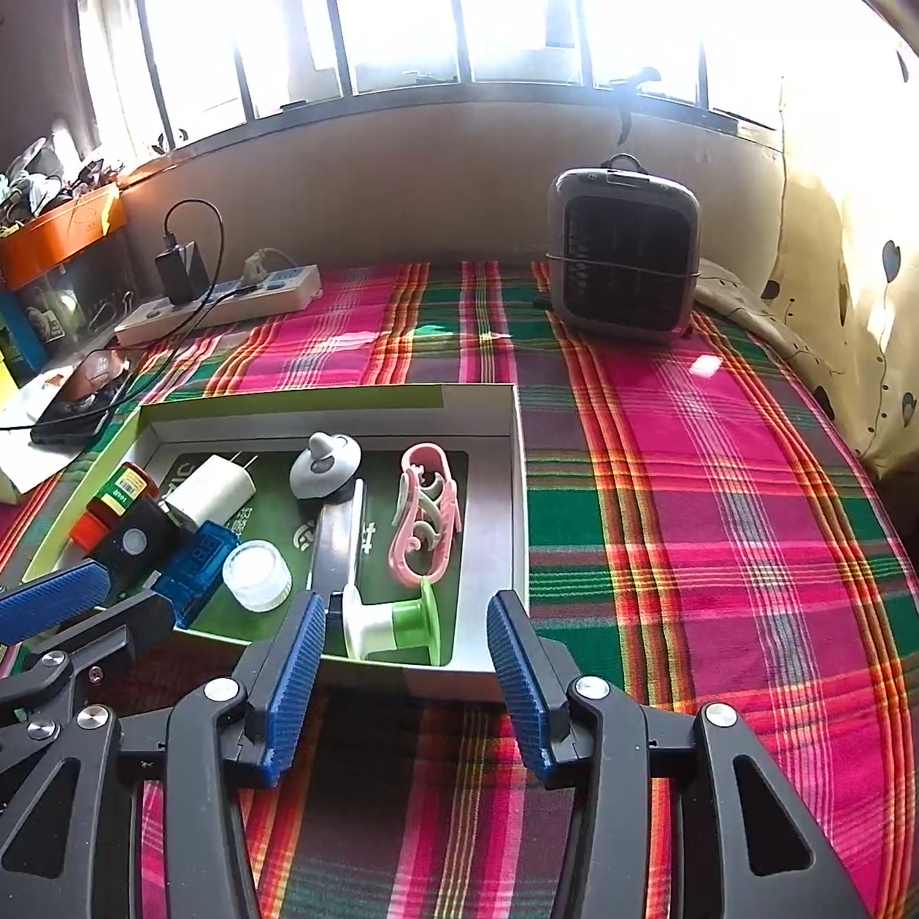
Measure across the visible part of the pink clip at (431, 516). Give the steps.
Real size ≈ 2.7 cm
Endpoints: (396, 512), (461, 521)
Apparent size = sqrt((461 - 396)^2 + (521 - 512)^2) = 66 px
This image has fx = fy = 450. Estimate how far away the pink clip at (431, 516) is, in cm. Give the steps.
Depth = focal length * real size / apparent size = 450 * 2.7 / 66 = 18.4 cm
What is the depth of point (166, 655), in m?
0.174
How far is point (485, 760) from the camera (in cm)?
13.3
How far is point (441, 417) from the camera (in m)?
0.236
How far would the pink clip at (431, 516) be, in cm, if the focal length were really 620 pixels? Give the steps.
Depth = focal length * real size / apparent size = 620 * 2.7 / 66 = 25.4 cm
